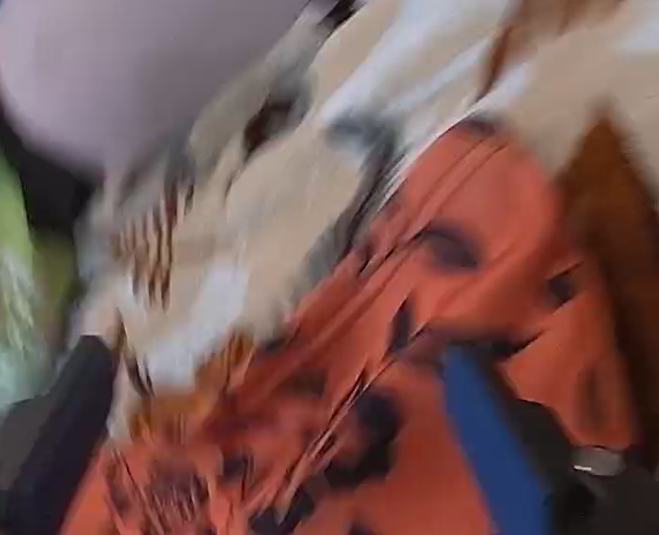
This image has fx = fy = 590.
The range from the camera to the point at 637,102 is 16.9 centimeters.
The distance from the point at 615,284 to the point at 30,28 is 44.1 centimeters.
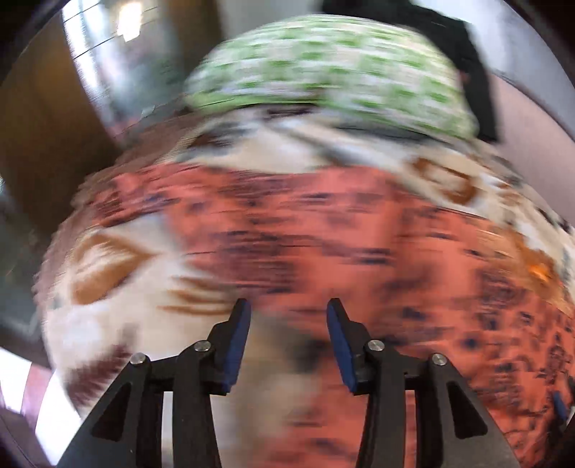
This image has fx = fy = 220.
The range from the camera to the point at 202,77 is 29.4 centimeters.
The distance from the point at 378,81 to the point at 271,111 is 18.8 centimeters.
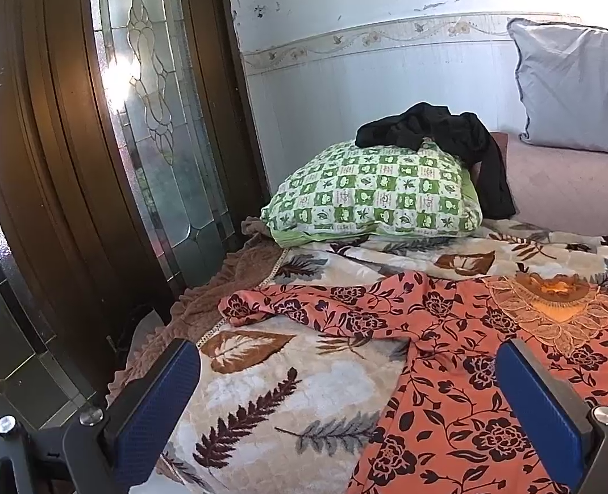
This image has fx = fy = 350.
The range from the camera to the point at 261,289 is 73.3 centimeters.
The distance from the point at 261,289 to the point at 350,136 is 75.7 centimeters.
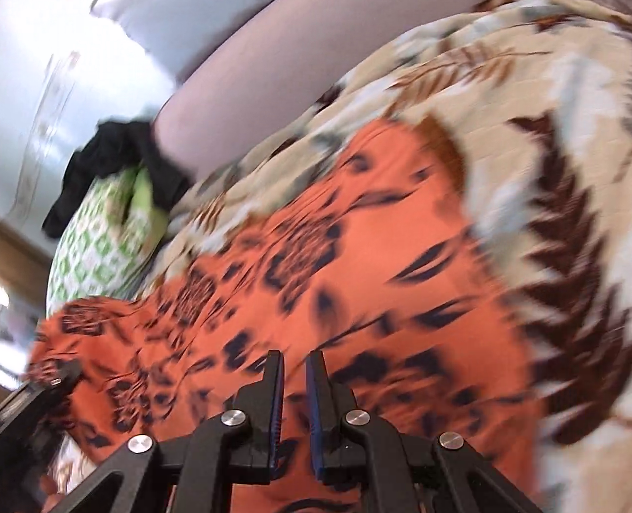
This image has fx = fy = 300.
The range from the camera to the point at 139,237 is 45.1 centimeters.
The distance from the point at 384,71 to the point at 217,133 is 27.5 centimeters.
